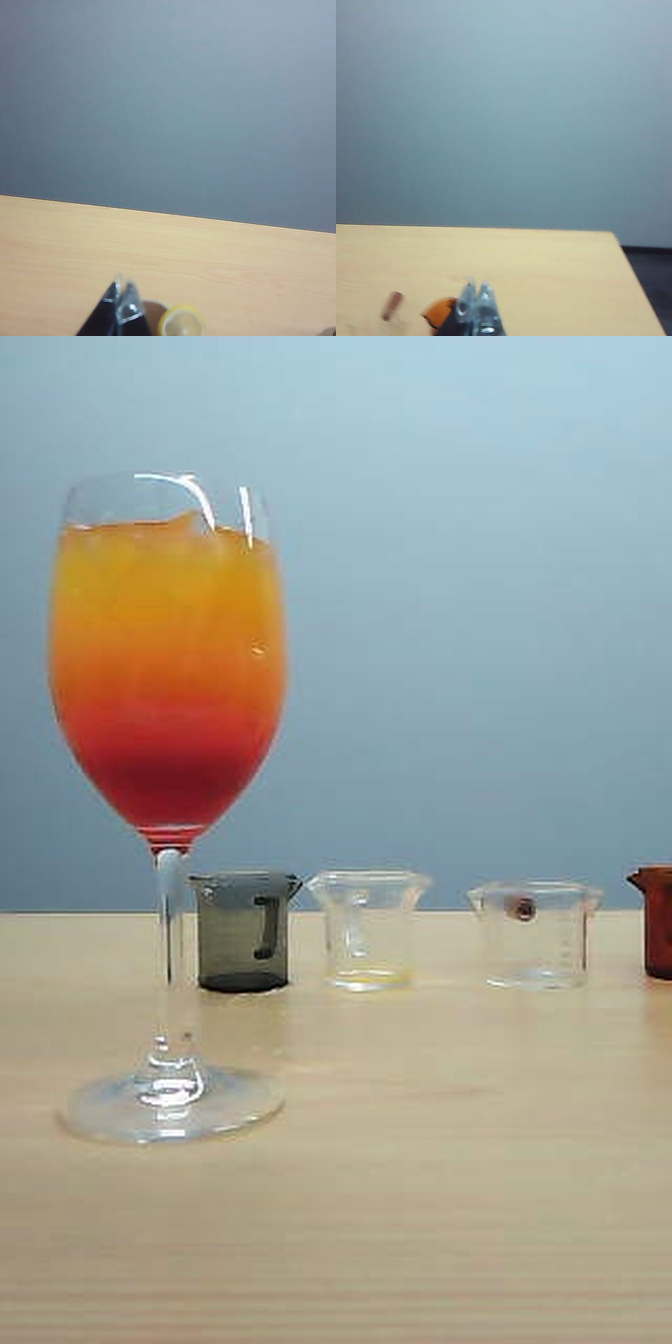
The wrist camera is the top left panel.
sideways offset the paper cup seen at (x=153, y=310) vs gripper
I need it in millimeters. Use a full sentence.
The side offset from the fingertips to the paper cup seen at (x=153, y=310) works out to 9 millimetres right.
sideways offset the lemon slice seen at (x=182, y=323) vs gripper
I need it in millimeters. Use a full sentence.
The side offset from the fingertips to the lemon slice seen at (x=182, y=323) works out to 40 millimetres right.
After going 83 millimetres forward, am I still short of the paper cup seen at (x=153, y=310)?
Yep.
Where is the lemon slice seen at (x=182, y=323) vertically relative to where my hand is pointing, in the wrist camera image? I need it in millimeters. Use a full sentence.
In the tool frame, the up-or-down offset from the tool line to the lemon slice seen at (x=182, y=323) is 226 millimetres down.
